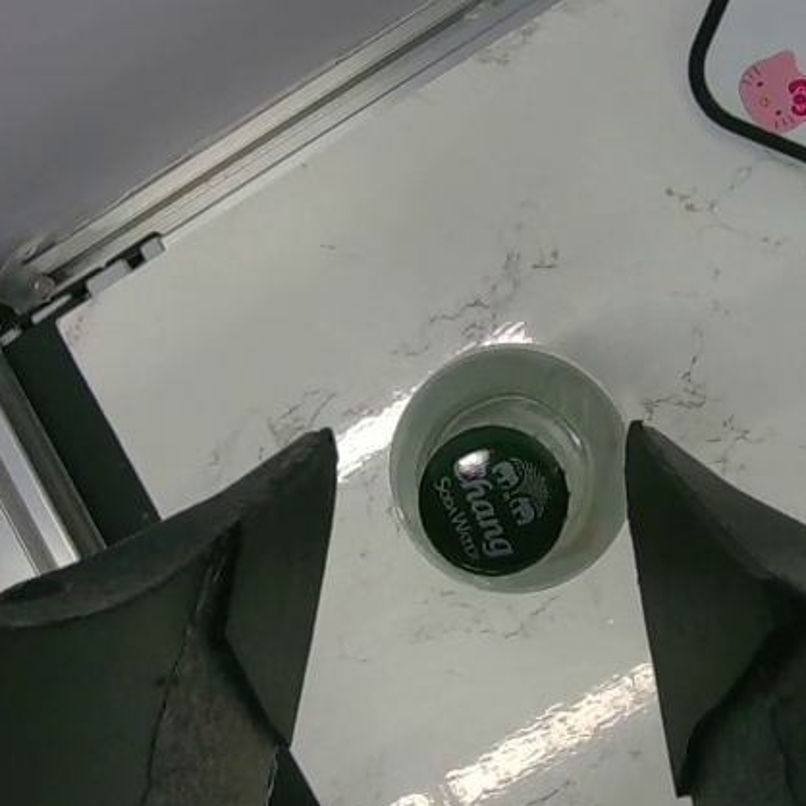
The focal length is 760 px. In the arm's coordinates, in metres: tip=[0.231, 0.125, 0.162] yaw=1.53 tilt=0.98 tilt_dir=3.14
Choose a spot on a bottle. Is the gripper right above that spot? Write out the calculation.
Bottle: at (506, 454)
Going straight down, the gripper lands at: (477, 450)
Error right in the picture ≈ 0.006 m
Error up in the picture ≈ 0.000 m
Picture right, in the arm's axes = (cos(yaw), sin(yaw)) = (cos(1.53), sin(1.53)) = (0.041, 0.999)
Picture up, in the arm's axes = (-sin(yaw), cos(yaw)) = (-0.999, 0.041)
Move = error right × picture right + error up × picture up = 0.006 × (0.041, 0.999) + 0.000 × (-0.999, 0.041) = (0.000, 0.006) m
New position = tip + move = (0.231, 0.125) + (0.000, 0.006) = (0.231, 0.131) m
Distance to move = √(0.000² + 0.006²) = 0.006 m
Lined up (within 0.02 m)? 0.006 < 0.02, so yes
